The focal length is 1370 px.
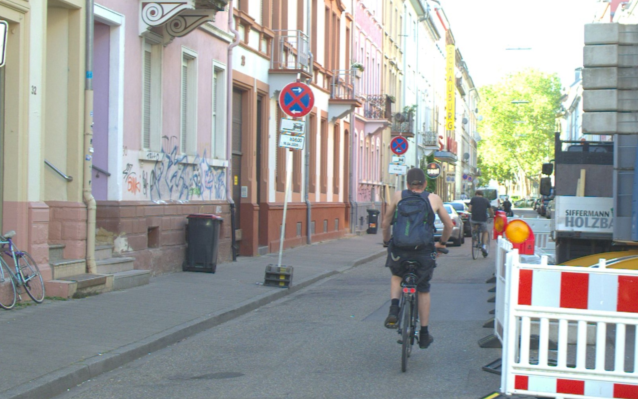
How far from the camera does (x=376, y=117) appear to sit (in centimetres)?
5297

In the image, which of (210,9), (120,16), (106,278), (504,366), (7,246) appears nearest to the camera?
(504,366)

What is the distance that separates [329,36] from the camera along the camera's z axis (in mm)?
41163

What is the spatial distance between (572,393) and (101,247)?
35.7 feet

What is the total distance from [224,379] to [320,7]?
27899mm

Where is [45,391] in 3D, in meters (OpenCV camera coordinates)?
(-2.14, 1.49, 10.80)

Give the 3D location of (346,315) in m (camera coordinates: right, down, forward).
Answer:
(0.36, 1.51, 18.04)

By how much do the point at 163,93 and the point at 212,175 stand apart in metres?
3.52

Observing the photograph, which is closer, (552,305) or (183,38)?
(552,305)

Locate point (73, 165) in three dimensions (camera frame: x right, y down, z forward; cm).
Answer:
(-341, -47, 1912)

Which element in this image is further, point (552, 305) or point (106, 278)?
point (106, 278)

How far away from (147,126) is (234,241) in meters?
6.41

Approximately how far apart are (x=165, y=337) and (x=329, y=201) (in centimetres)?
2662

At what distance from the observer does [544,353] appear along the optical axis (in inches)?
543

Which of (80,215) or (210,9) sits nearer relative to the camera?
(80,215)

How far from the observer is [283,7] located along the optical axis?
109 ft

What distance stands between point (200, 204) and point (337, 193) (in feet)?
61.0

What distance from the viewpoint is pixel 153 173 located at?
2235 cm

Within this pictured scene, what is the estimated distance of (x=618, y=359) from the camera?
13566mm

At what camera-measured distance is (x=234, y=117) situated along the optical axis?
28336mm

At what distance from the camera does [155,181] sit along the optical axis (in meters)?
22.4

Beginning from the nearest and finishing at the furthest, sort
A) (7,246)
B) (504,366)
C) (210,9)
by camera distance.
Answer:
1. (504,366)
2. (7,246)
3. (210,9)

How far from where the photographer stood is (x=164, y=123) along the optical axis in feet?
76.7
